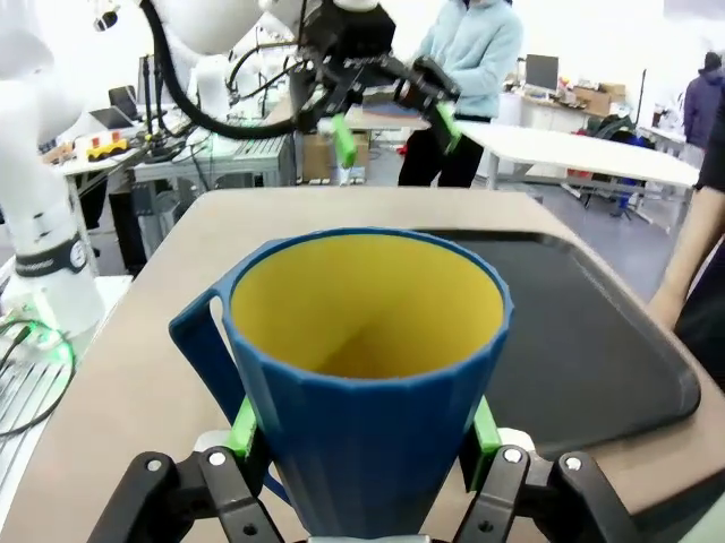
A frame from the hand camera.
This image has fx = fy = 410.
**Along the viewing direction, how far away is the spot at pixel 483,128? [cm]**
142.9

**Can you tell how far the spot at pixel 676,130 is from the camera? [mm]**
3396

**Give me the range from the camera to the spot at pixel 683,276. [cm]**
43.3

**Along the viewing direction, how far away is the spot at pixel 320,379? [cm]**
7.4

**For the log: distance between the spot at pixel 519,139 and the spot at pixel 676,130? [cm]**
384.5

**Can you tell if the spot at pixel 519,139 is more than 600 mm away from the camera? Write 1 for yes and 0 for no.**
1

